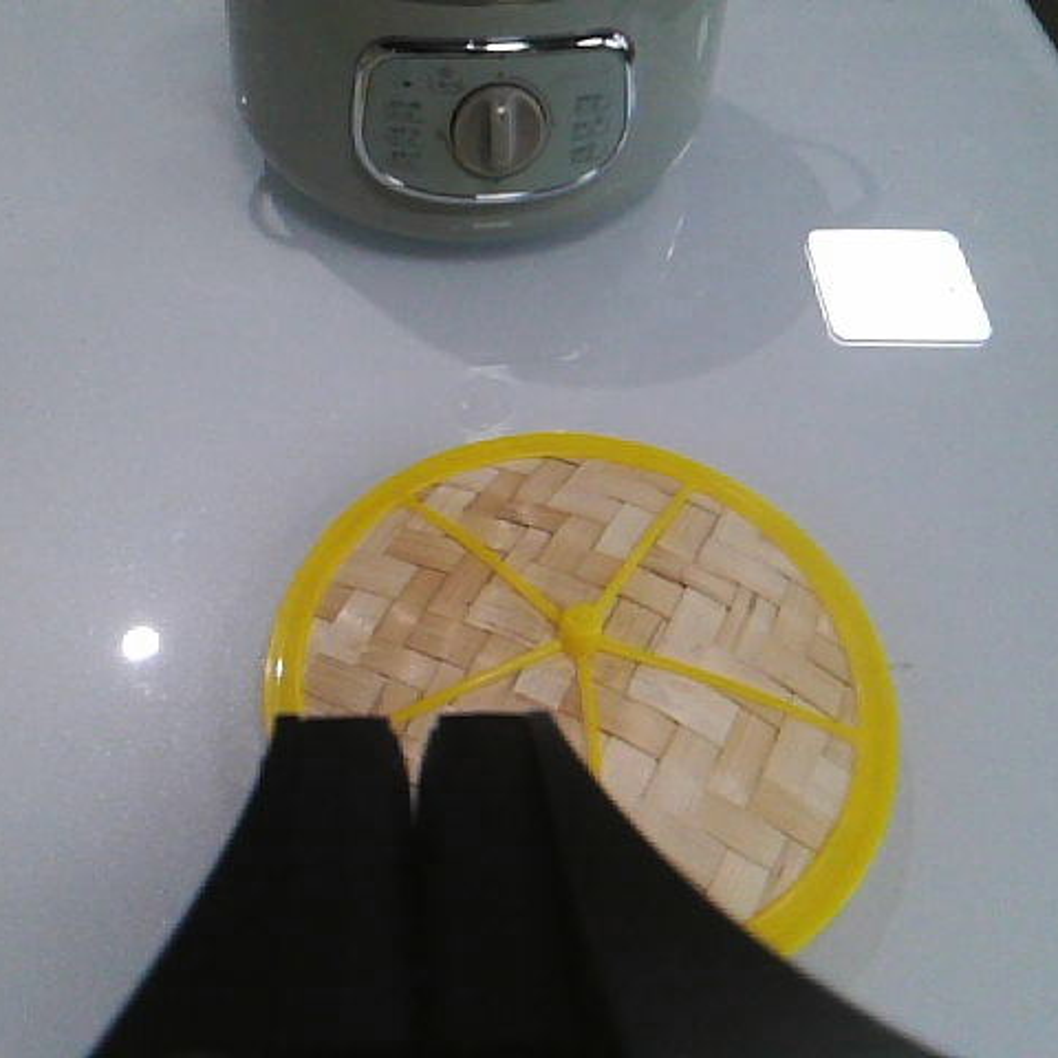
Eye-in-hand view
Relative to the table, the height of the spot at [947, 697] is 0.0 cm.
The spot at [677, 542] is 3.1 cm above the table.
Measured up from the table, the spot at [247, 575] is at 0.0 cm.
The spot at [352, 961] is 28.4 cm above the table.
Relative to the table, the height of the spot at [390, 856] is 27.6 cm.
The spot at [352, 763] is 26.7 cm above the table.
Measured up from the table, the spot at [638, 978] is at 28.5 cm.
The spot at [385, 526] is 2.2 cm above the table.
